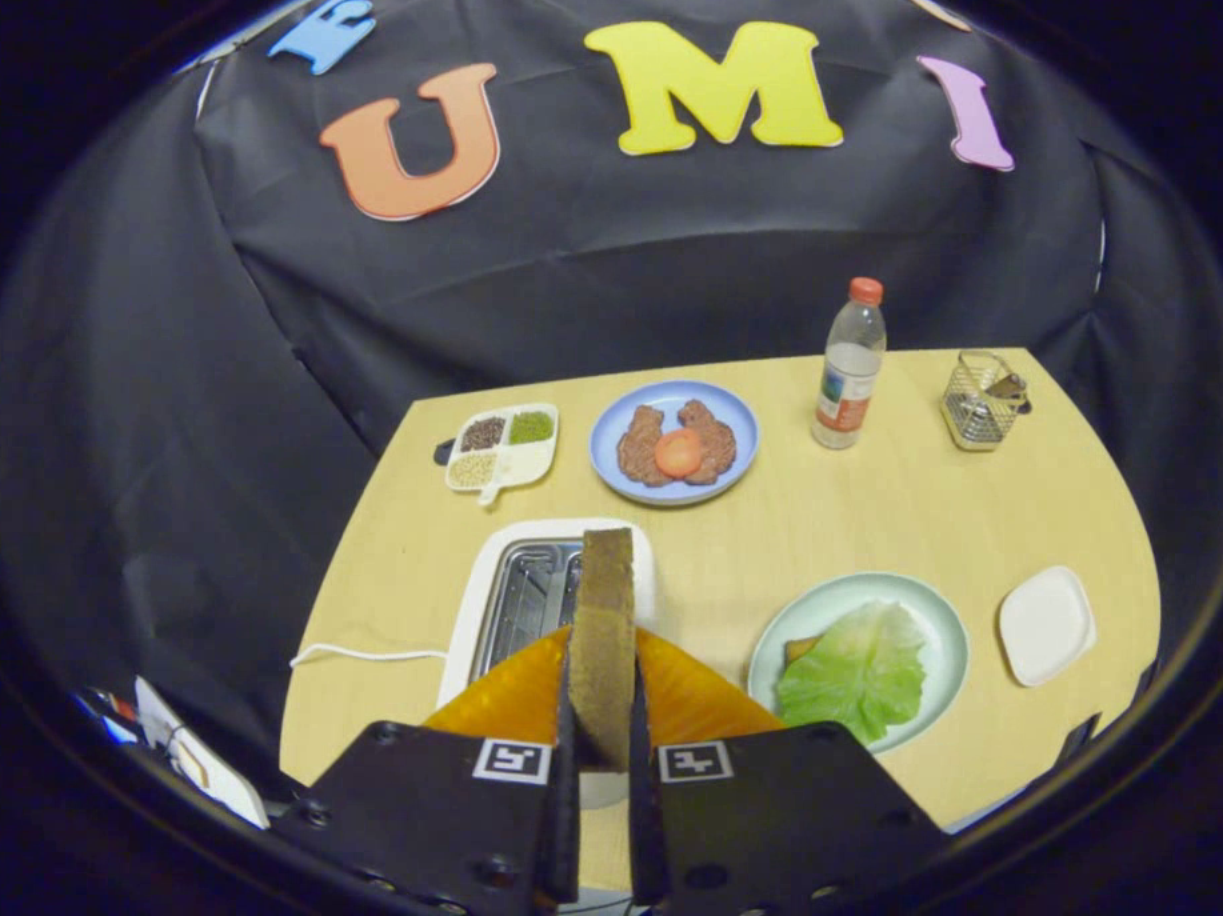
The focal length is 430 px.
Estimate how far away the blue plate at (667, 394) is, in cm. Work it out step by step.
Actual size: about 21.0 cm
Edges: (590, 443), (756, 443)
Apparent size = 756 - 590 = 166 px
Depth = focal length * actual size / apparent size = 430 * 21.0 / 166 = 54.4 cm
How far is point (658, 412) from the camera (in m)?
0.577
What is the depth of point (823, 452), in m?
0.492
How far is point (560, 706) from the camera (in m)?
0.086
